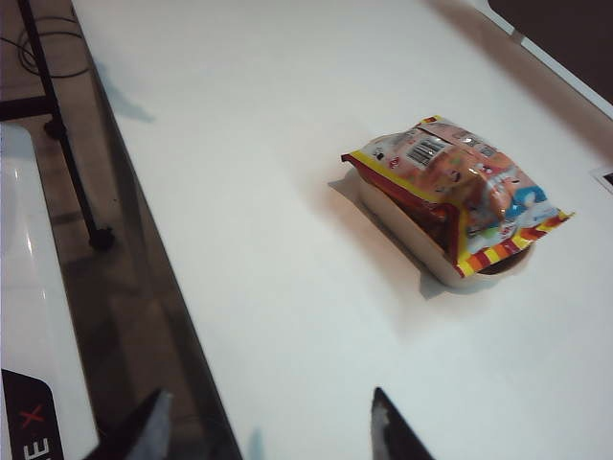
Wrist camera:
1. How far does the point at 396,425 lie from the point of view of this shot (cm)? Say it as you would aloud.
Nine centimetres
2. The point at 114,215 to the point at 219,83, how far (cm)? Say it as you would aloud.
Eighty-eight centimetres
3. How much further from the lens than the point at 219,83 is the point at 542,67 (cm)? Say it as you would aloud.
Twenty-one centimetres
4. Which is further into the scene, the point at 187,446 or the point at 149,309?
The point at 149,309
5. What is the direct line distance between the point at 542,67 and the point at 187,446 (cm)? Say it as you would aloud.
One hundred five centimetres
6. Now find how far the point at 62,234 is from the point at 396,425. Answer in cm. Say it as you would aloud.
One hundred thirty-four centimetres
